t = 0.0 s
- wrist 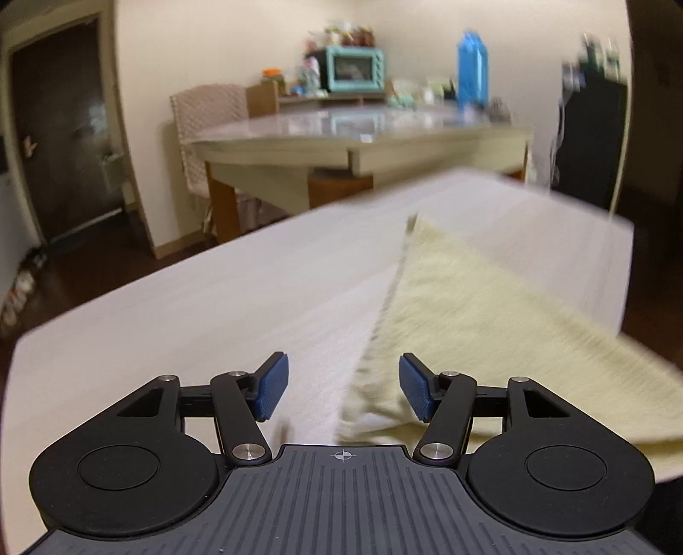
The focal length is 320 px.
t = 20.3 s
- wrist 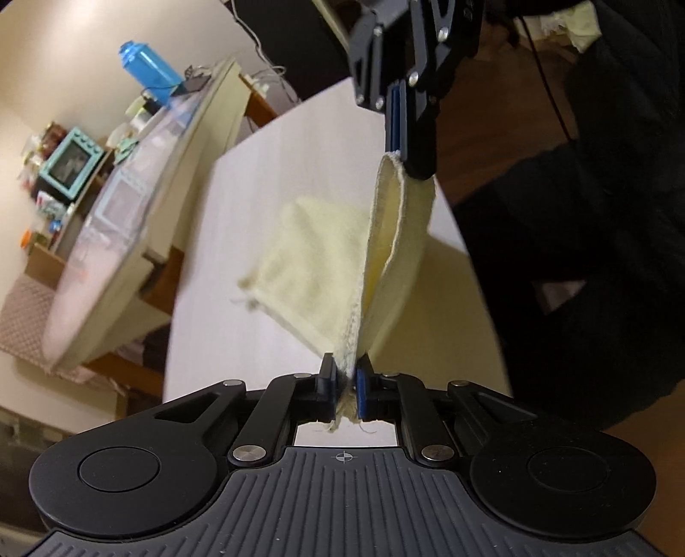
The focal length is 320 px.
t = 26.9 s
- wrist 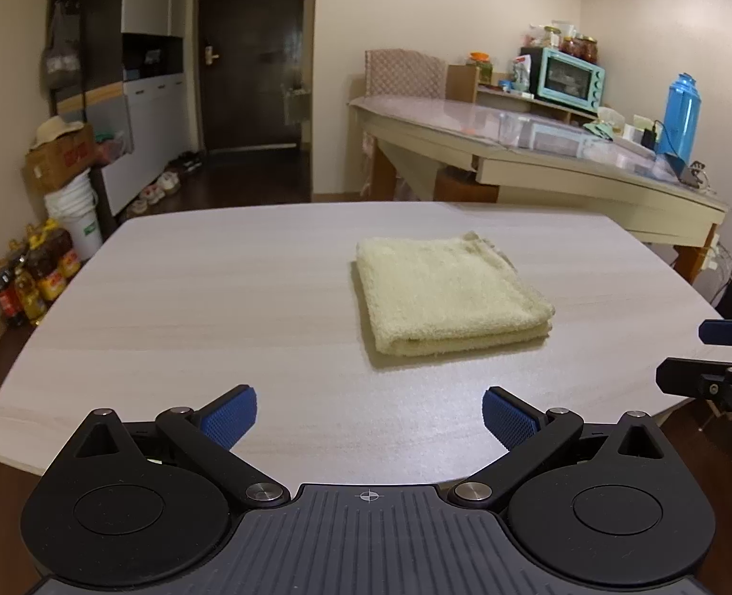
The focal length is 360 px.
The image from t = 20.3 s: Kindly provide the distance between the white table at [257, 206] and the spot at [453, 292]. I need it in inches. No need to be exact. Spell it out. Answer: twelve inches
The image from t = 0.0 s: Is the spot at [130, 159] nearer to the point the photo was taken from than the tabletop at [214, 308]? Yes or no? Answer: no
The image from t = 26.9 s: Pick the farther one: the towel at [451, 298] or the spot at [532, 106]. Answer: the spot at [532, 106]
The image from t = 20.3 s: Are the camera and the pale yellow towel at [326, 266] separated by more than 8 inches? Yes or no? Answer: yes
